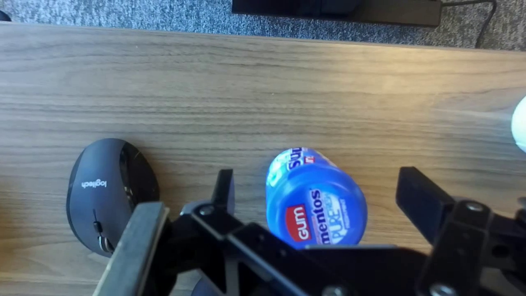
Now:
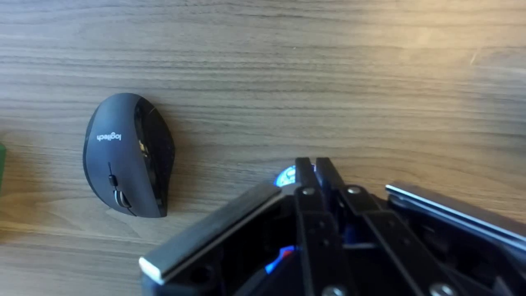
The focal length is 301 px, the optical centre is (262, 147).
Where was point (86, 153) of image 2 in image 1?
[70, 199]
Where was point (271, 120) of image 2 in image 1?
[253, 161]
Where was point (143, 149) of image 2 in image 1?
[127, 191]
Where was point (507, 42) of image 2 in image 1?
[460, 89]
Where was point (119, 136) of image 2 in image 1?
[104, 183]
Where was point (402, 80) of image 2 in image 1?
[372, 122]
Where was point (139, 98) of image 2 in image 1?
[124, 144]
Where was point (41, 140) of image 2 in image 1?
[21, 185]
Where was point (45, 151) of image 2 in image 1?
[25, 196]
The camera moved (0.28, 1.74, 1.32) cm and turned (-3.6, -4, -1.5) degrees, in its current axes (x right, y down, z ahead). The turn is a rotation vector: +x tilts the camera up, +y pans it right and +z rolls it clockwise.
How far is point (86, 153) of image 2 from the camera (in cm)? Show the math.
Match in image 1: (70, 199)
Lens distortion: small
Corrected for the turn = (70, 199) rotated by (3.6, 4, 1.5) degrees = (99, 173)
Parallax in y = 173 - 153 = 20 px
Pixels from centre = 173 - 147 = 26 px
Depth = (focal length * move down - pixels from centre * move ahead) / parallax = (301 * 1.74 - 26 * 1.32) / 20 = (523.74 - 34.32) / 20 = 489.42 / 20 = 24.5 cm
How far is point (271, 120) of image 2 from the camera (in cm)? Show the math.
Match in image 1: (253, 161)
Lens distortion: small
Corrected for the turn = (253, 161) rotated by (3.6, 4, 1.5) degrees = (274, 142)
Parallax in y = 142 - 120 = 22 px
Pixels from centre = 142 - 147 = -5 px
Depth = (focal length * move down - pixels from centre * move ahead) / parallax = (301 * 1.74 - (-5) * 1.32) / 22 = (523.74 - (-6.6)) / 22 = 530.34 / 22 = 24.1 cm
